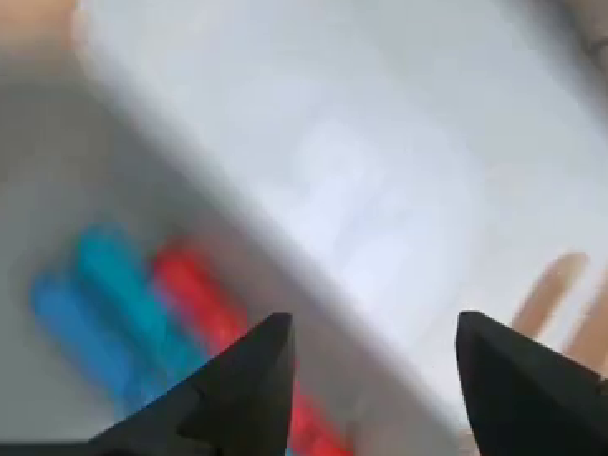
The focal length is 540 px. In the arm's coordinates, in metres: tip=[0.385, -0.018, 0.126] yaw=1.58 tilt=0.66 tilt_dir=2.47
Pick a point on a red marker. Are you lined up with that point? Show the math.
Red marker: pixel (184, 281)
Spot straight below the gripper: (222, 334)
Error right in the picture ≈ -0.020 m
Error up in the picture ≈ 0.020 m
Picture right, in the arm's axes = (cos(yaw), sin(yaw)) = (cos(1.58), sin(1.58)) = (-0.009, 1.000)
Picture up, in the arm's axes = (-sin(yaw), cos(yaw)) = (-1.000, -0.009)
Move = error right × picture right + error up × picture up = -0.020 × (-0.009, 1.000) + 0.020 × (-1.000, -0.009) = (-0.020, -0.020) m
Goal = tip + move = (0.385, -0.018) + (-0.020, -0.020) = (0.365, -0.038) m
Length of the move = √((-0.020)² + (-0.020)²) = 0.028 m
Lined up (within 0.02 m)? 0.028 ≥ 0.02, so no
